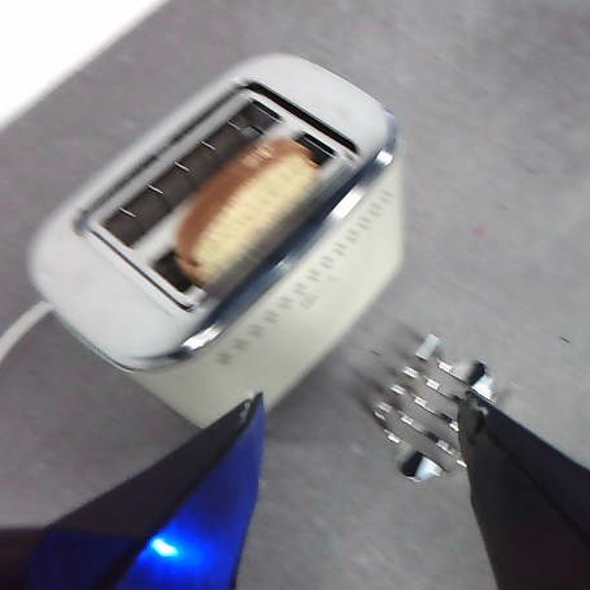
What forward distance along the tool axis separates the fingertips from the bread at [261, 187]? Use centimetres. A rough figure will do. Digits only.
26

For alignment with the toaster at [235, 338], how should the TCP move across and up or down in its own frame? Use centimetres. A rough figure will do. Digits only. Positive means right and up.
(-8, -9)

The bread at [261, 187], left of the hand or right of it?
left

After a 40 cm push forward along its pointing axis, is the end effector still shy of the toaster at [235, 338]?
no

